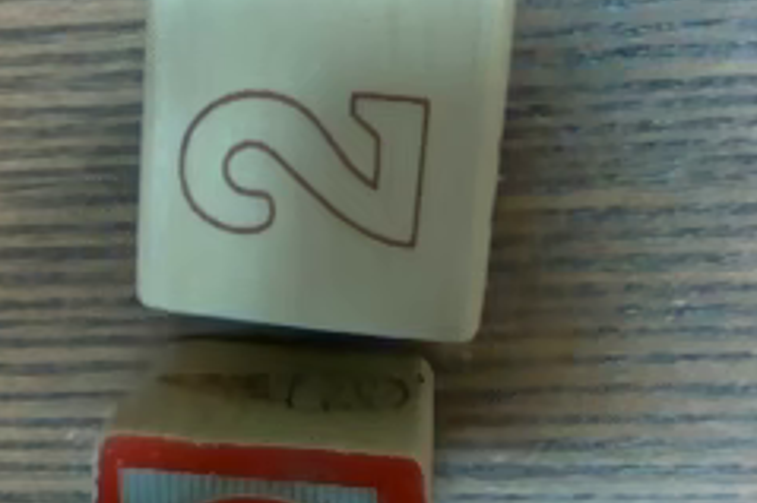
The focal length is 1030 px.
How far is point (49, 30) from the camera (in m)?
0.117
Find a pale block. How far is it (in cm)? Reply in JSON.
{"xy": [327, 61], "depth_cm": 8.3}
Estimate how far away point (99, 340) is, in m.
0.123
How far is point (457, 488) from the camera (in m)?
0.119
